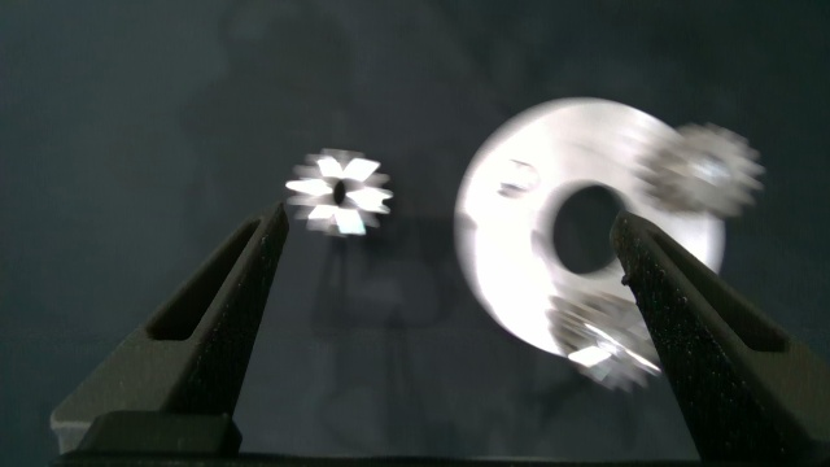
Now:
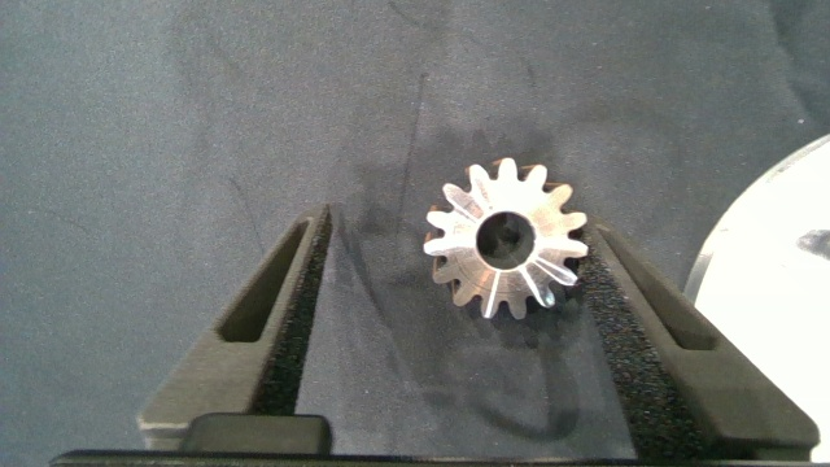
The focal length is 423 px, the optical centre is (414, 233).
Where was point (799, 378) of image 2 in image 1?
[532, 260]
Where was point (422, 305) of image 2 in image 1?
[312, 249]
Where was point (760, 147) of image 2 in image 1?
[491, 134]
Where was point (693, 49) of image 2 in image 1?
[445, 85]
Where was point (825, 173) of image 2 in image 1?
[519, 143]
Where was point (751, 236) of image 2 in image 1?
[489, 181]
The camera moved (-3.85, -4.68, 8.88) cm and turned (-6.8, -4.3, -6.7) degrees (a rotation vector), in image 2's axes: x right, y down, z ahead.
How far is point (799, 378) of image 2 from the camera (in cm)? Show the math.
In image 1: (532, 260)
Lens distortion: small
Without the rotation = (532, 260) rotated by (6.8, 4.3, 6.7) degrees = (566, 226)
Parallax in x = 566 - 799 = -233 px
Pixels from centre = 566 - 414 = 152 px
Depth = (focal length * move right - pixels from centre * move ahead) / parallax = (423 * (-3.85) - 152 * 8.88) / (-233) = (-1628.55 - 1349.76) / (-233) = -2978.31 / (-233) = 12.8 cm
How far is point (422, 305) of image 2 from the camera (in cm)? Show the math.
In image 1: (312, 249)
Lens distortion: small
Without the rotation = (312, 249) rotated by (6.8, 4.3, 6.7) degrees = (346, 189)
Parallax in y = 189 - 305 = -116 px
Pixels from centre = 189 - 233 = -44 px
Depth = (focal length * move down - pixels from centre * move ahead) / parallax = (423 * (-4.68) - (-44) * 8.88) / (-116) = (-1979.64 - (-390.72)) / (-116) = -1588.92 / (-116) = 13.7 cm
